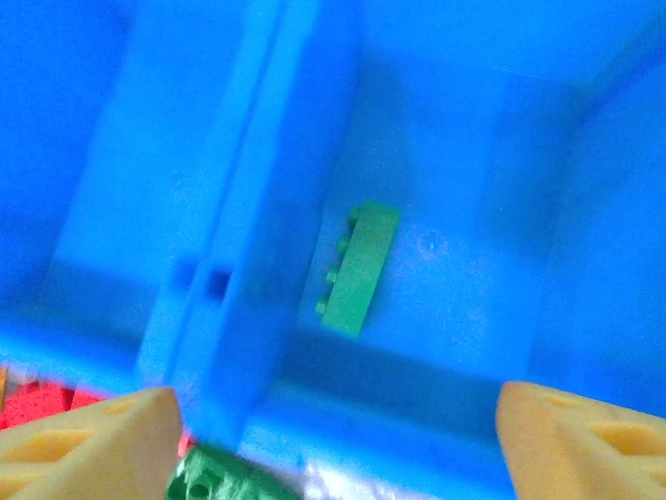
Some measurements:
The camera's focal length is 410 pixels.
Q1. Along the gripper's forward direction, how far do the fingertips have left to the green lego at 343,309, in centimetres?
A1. About 9.3 centimetres.

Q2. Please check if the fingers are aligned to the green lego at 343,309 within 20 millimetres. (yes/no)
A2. no

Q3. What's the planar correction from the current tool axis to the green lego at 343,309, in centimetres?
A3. Right 0.4 centimetres / down 3.5 centimetres.

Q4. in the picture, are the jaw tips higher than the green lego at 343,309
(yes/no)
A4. No.

